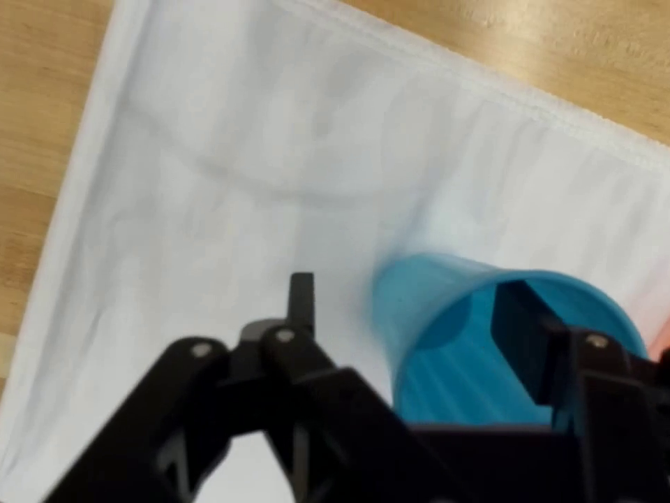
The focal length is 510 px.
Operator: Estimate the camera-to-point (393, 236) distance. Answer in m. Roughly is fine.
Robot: 0.26 m
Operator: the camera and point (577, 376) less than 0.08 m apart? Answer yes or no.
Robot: No
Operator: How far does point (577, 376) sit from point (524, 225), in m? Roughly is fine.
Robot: 0.17 m
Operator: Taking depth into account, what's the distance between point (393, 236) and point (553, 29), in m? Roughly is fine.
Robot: 0.12 m
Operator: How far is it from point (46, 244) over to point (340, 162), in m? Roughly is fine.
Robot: 0.15 m
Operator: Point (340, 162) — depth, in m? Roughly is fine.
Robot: 0.25 m
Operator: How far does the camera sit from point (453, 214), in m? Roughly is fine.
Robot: 0.26 m
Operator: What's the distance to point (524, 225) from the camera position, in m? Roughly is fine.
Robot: 0.26 m
